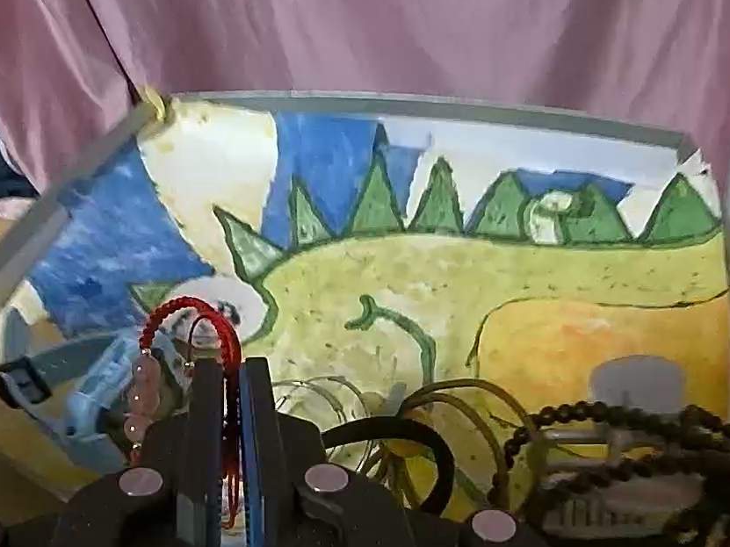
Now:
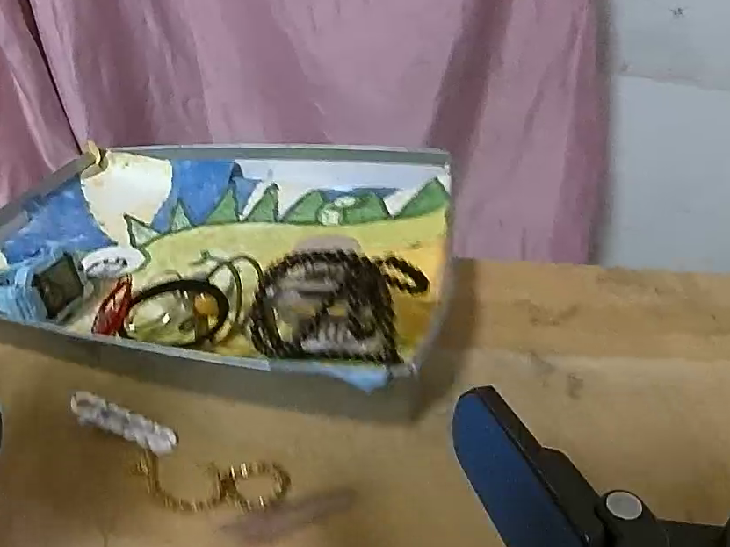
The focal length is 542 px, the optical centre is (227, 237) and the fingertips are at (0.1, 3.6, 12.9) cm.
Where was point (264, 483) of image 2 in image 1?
out of view
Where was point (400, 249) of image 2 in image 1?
[666, 312]
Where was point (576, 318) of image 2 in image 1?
out of view
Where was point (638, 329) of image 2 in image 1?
out of view
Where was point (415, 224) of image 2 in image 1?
[674, 260]
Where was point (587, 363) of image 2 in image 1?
out of view
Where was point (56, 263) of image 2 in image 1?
[136, 377]
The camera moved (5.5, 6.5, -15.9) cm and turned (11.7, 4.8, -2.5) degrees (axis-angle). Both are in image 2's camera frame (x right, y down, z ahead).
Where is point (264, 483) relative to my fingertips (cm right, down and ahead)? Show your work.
Match in image 1: out of view, so can't triangulate
Depth by eye ≈ 21.3 cm
Right of the camera ≈ 1.6 cm
Down from the camera ≈ 10.4 cm
Offset = (right, down, depth) − fingertips = (1.6, 10.4, 21.3) − (0.1, 3.6, 12.9) = (1.5, 6.8, 8.4) cm
Is that point where the fingertips would close? no
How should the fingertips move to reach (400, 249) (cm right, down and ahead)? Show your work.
Match in image 1: (666, 312)
Lens distortion: too large to triangulate
Depth by eye ≈ 33.2 cm
Right of the camera ≈ 11.0 cm
Down from the camera ≈ 0.8 cm
Offset = (right, down, depth) − fingertips = (11.0, 0.8, 33.2) − (0.1, 3.6, 12.9) = (10.9, -2.8, 20.3) cm
Is that point where the fingertips would close? no
